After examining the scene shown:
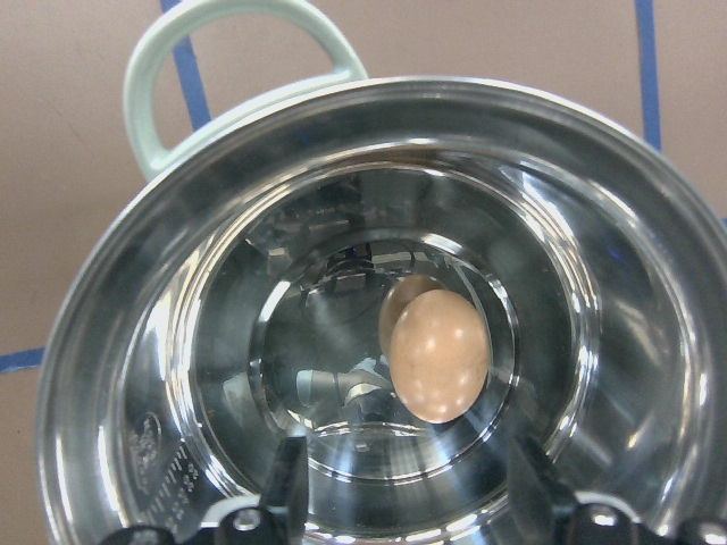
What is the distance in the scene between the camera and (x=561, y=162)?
16.3cm

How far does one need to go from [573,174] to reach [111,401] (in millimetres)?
165

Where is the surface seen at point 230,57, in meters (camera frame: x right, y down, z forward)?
(-0.069, -0.106, 0.260)

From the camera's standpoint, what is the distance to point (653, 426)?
210mm

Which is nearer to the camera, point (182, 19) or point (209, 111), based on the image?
point (182, 19)

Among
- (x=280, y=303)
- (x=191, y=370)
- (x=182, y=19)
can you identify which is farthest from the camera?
(x=280, y=303)

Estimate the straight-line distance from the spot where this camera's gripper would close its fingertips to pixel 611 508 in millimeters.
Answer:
64

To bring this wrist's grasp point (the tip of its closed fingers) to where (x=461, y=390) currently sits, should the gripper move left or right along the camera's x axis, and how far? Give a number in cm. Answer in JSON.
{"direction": "right", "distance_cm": 2.9}

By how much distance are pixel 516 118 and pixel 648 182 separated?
0.048 meters

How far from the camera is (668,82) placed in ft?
0.929

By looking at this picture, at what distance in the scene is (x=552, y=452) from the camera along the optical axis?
0.823 ft

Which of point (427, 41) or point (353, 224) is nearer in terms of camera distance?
point (353, 224)

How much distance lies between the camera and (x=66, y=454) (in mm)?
159

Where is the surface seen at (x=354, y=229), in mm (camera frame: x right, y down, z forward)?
(-6, -19, 245)

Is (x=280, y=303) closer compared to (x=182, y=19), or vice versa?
(x=182, y=19)

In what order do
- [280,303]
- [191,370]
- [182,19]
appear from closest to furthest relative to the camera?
[182,19] → [191,370] → [280,303]

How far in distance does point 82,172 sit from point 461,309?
20.0 cm

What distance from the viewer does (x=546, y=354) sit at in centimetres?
25.5

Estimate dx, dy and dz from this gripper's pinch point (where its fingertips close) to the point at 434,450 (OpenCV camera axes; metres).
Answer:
(0.022, 0.034, 0.112)

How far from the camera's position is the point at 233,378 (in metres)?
0.251

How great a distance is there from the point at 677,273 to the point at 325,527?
19.1cm

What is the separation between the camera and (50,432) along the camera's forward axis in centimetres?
15.6

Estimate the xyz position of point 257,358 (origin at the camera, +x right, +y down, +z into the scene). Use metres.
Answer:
(-0.054, 0.043, 0.257)

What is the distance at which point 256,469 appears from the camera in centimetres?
25.3

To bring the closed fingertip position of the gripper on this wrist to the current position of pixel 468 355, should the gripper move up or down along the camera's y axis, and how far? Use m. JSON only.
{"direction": "up", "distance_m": 0.022}

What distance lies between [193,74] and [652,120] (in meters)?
0.244

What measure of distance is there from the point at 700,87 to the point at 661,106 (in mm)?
24
